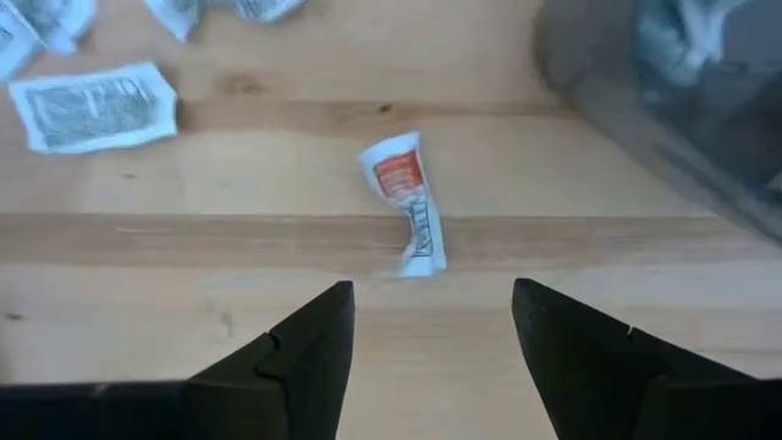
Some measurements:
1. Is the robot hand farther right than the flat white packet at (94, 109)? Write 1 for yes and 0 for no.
1
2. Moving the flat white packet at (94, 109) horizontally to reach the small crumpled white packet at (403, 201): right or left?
right
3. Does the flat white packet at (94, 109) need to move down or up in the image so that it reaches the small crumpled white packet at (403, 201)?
down
